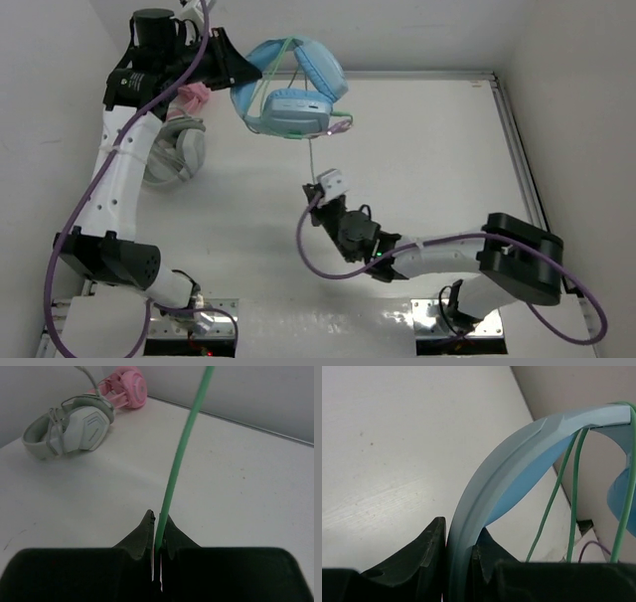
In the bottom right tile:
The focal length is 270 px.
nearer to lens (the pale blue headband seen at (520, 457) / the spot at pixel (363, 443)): The pale blue headband seen at (520, 457).
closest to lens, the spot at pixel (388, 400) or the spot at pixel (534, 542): The spot at pixel (388, 400).
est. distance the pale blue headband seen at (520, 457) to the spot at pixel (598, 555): 36.4 inches.
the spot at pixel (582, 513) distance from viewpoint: 37.3 inches.
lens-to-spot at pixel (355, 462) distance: 19.6 inches.
